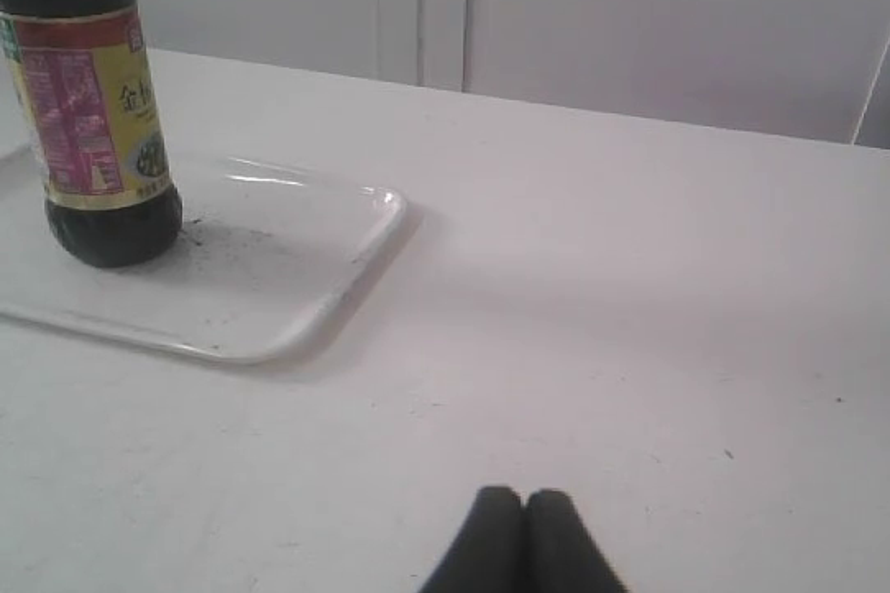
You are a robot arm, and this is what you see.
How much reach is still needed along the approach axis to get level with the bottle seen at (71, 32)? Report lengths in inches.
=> 11.4 in
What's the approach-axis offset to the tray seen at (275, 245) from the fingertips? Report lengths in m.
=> 0.358 m
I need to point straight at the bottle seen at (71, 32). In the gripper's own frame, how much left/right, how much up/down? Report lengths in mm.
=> Left: 198 mm, up: 72 mm
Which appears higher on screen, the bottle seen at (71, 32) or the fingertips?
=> The bottle seen at (71, 32)
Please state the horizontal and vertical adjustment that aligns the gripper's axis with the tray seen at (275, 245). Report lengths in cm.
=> Left: 13.9 cm, down: 4.3 cm
